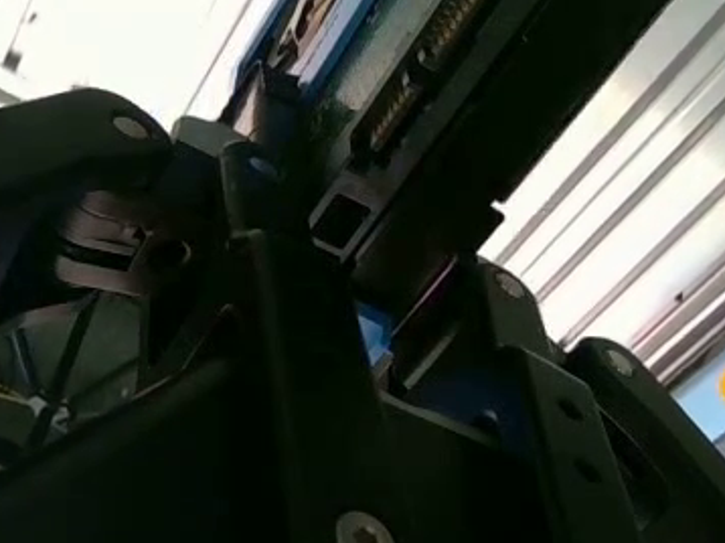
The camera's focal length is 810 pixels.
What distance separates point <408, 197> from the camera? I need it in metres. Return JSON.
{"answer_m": 0.121}
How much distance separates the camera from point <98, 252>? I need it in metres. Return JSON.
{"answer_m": 0.106}
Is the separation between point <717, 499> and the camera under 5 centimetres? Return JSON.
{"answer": false}
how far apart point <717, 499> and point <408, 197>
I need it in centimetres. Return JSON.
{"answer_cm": 5.6}
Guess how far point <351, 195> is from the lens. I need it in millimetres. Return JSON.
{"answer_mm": 121}
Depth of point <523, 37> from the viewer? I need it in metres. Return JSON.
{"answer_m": 0.108}
